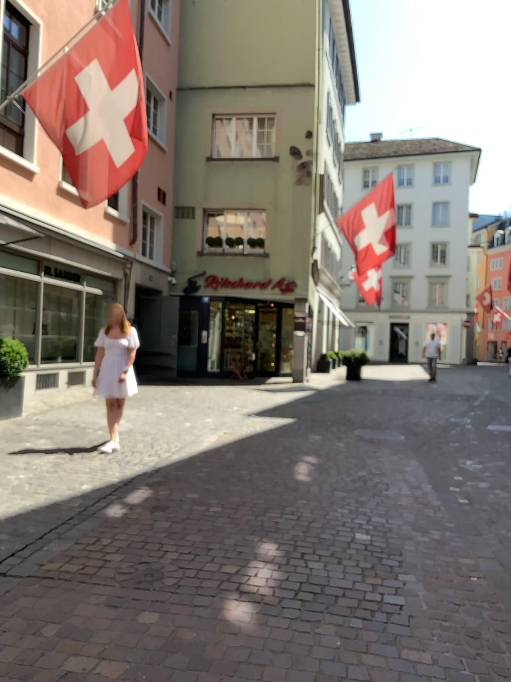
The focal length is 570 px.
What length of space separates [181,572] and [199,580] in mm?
151

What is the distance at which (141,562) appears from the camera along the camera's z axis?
3346 millimetres

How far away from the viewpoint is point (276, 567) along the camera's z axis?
334cm

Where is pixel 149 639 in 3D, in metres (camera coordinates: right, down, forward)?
(-0.47, 1.31, 2.50)

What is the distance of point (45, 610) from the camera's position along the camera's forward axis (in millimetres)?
2748

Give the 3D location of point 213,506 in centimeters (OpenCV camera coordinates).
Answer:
(-34, 131, 447)

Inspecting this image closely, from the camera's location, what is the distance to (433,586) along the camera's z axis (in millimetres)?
3201

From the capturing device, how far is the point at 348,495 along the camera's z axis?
4.88 m

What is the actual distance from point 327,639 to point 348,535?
1.43 metres

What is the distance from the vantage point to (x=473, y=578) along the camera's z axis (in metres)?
3.37

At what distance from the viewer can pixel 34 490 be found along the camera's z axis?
4664mm

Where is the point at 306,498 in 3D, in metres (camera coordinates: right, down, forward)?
(0.41, 1.33, 4.76)

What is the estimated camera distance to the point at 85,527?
12.8 feet

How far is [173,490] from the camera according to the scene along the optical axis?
15.9 ft
